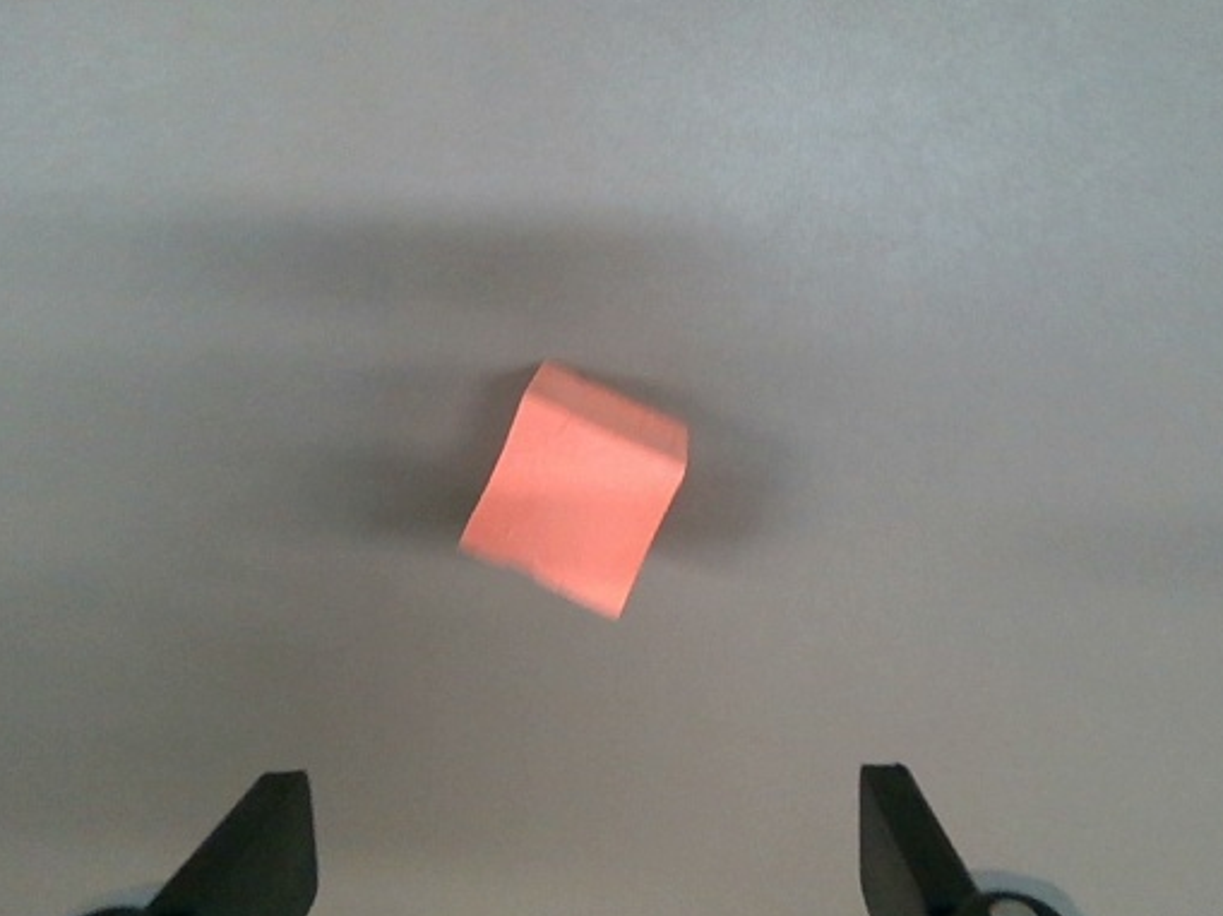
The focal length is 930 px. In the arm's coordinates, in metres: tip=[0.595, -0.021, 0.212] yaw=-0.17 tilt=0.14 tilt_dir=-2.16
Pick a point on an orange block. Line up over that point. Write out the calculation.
Orange block: at (592, 462)
Going straight down, the gripper lands at: (640, 508)
Gap right in the image ≈ -0.016 m
Gap up in the image ≈ 0.016 m
Image right, in the arm's axes = (cos(yaw), sin(yaw)) = (cos(-0.17), sin(-0.17)) = (0.986, -0.169)
Image up, in the arm's axes = (-sin(yaw), cos(yaw)) = (0.169, 0.986)
Move = gap right * image right + gap up * image up = -0.016 * (0.986, -0.169) + 0.016 * (0.169, 0.986) = (-0.013, 0.018) m
Goal = tip + move = (0.595, -0.021) + (-0.013, 0.018) = (0.582, -0.003) m
Length of the move = sqrt((-0.013)^2 + 0.018^2) = 0.022 m
Lined up to begin with (within 0.02 m)? 0.022 >= 0.02, so no
